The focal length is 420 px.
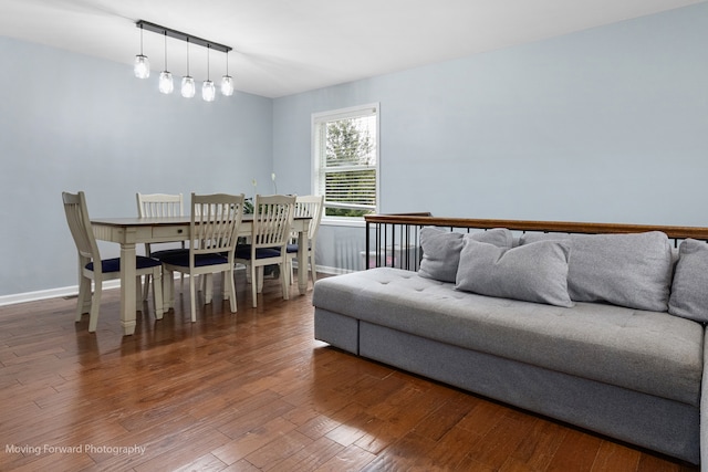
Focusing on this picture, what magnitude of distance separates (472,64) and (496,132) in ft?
2.51

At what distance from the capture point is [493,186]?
420cm

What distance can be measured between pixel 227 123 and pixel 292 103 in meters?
0.99

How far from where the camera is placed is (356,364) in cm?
260

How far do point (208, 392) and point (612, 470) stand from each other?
1855mm

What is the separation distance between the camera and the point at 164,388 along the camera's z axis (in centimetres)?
224

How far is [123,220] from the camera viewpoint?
350 centimetres

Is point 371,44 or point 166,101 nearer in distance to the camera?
point 371,44

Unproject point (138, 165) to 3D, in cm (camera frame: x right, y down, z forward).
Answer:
(-249, -82, 482)

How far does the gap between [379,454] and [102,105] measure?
4594 millimetres

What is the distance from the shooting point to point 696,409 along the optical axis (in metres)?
1.56

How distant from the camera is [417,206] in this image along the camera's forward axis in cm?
481

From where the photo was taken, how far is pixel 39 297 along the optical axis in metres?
4.14

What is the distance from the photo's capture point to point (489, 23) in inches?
138

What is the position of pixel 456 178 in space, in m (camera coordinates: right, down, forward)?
(1.10, -0.62, 4.45)

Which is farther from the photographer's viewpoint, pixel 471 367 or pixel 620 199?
pixel 620 199

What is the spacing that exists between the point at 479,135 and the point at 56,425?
4022mm

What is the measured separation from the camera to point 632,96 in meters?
3.42

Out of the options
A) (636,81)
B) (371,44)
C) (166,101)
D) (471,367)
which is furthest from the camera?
(166,101)

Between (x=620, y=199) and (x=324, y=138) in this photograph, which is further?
(x=324, y=138)

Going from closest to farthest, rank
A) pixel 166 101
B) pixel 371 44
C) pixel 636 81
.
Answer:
pixel 636 81, pixel 371 44, pixel 166 101

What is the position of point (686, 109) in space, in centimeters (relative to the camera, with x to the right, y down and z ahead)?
(257, -97, 322)

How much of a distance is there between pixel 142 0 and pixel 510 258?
320 cm
